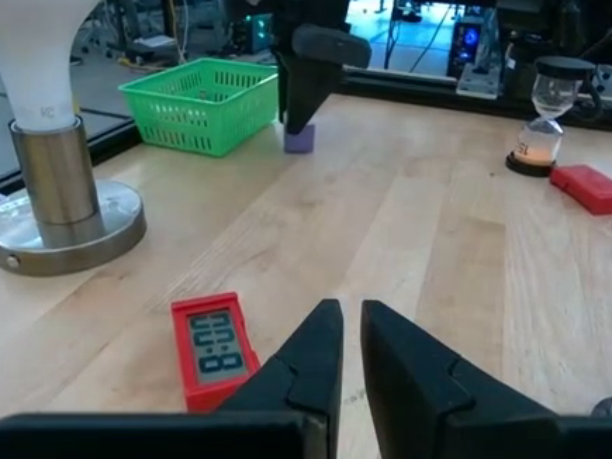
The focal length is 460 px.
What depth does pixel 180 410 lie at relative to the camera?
197 millimetres

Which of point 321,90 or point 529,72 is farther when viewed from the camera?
point 529,72

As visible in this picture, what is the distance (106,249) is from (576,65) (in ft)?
1.308

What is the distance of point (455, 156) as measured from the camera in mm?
454

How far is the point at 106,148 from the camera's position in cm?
42.2

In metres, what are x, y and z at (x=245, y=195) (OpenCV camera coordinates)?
(-0.049, -0.028, 0.371)

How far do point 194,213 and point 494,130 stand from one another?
365mm

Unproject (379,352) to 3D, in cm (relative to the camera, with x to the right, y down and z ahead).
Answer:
(1.4, 2.3, 8.7)

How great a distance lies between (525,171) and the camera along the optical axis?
42.2cm

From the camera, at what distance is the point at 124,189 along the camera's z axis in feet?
1.095

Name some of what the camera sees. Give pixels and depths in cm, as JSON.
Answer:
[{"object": "red timer", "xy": [211, 352], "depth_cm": 21.0}]

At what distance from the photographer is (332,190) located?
383 mm

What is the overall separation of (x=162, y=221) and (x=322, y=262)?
12.4 centimetres

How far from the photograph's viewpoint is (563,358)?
230mm

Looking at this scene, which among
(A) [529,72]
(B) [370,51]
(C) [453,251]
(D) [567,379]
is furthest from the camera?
(A) [529,72]

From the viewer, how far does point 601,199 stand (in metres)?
0.354

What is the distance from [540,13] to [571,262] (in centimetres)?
34.9

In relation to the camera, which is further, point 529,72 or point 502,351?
point 529,72
